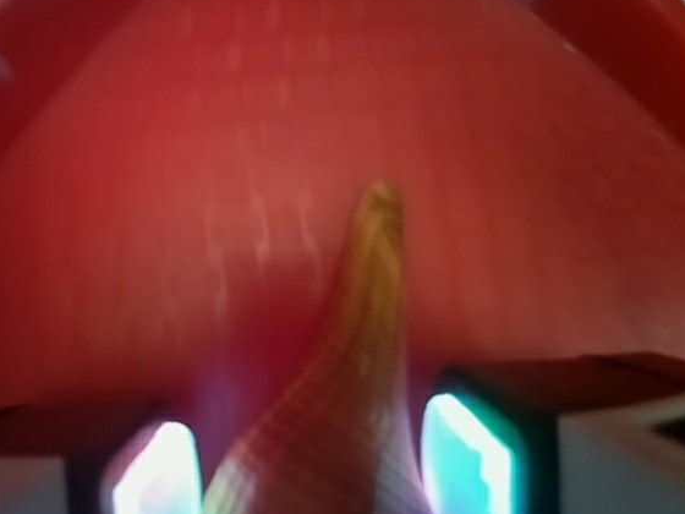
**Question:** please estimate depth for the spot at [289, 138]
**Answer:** Roughly 8.7 cm from the viewpoint.

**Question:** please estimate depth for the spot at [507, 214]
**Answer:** Roughly 9.1 cm from the viewpoint.

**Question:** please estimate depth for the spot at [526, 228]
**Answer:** Roughly 9.2 cm from the viewpoint.

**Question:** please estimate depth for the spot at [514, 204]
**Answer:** Roughly 9.2 cm from the viewpoint.

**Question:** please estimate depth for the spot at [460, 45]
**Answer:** Roughly 9.6 cm from the viewpoint.

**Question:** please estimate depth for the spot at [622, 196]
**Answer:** Roughly 9.6 cm from the viewpoint.

